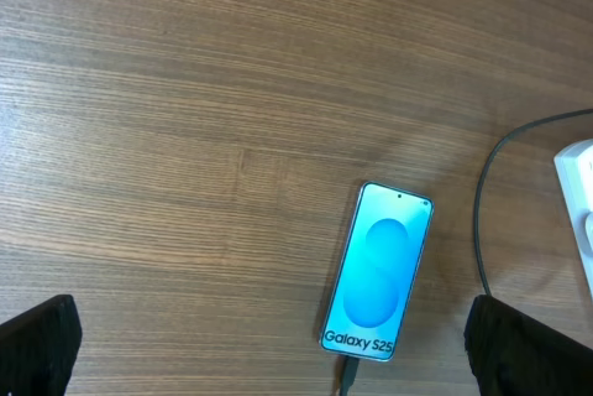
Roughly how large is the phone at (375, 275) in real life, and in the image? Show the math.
Actual size ~ 14.5 cm
Edge pixels: (354, 355), (399, 190)
Size in the image = sqrt((399 - 354)**2 + (355 - 190)**2) = 171 px
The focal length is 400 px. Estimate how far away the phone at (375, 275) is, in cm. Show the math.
Depth = focal length * actual size / size in the image = 400 * 14.5 / 171 = 33.9 cm
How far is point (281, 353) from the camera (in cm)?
33.2
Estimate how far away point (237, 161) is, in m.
0.318
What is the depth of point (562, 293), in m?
0.400
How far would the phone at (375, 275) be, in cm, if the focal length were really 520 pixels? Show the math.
Depth = focal length * actual size / size in the image = 520 * 14.5 / 171 = 44.1 cm
